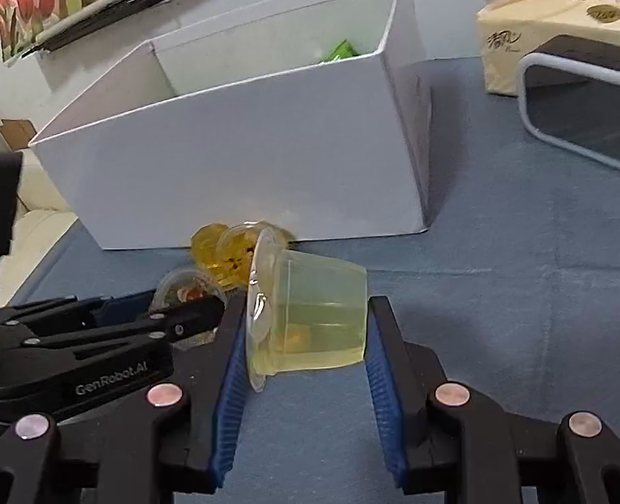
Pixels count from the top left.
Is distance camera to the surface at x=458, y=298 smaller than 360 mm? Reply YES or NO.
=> YES
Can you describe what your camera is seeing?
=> Black gripper jaws with blue pads are positioned around a clear, pale yellow jelly cup, with more small cups, another gripper and a white box on a blue-grey cloth behind it.
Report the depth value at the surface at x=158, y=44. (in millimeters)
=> 429
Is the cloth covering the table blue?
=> Yes, the table is covered with a blue-grey cloth.
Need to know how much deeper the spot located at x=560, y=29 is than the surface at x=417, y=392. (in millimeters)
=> 178
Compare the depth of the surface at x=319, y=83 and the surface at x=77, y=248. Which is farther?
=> surface at x=77, y=248
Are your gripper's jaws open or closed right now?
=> Open, around a jelly cup
